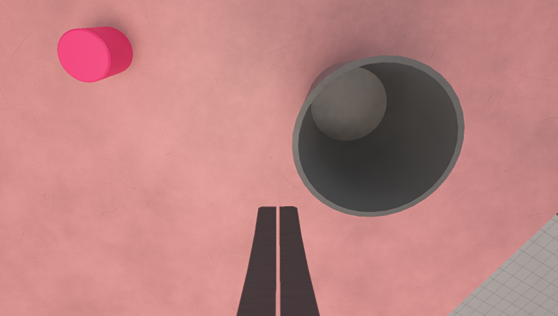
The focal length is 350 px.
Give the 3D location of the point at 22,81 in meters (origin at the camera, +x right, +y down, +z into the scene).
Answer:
(-0.176, -0.053, 0.239)

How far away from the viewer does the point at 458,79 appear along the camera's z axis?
0.778 ft

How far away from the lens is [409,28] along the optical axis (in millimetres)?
225

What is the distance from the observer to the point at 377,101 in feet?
0.785

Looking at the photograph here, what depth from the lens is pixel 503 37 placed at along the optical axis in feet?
0.743

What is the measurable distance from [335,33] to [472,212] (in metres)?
0.178

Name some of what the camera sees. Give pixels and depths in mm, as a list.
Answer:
- cup [377, 135]: 240 mm
- cylinder [94, 52]: 198 mm

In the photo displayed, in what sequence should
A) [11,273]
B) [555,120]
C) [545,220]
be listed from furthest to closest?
1. [11,273]
2. [545,220]
3. [555,120]

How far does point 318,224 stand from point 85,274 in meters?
0.207

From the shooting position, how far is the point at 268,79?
0.238 meters

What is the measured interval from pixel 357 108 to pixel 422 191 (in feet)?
0.267

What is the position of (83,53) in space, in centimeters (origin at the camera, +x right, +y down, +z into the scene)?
(-11.1, -5.9, 19.8)

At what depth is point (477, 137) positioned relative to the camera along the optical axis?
25.3cm

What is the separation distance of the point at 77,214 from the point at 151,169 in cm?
7.6

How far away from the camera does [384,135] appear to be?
233 mm

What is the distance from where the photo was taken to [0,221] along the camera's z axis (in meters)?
0.283

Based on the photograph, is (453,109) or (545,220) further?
(545,220)

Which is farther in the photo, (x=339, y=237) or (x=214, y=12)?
(x=339, y=237)
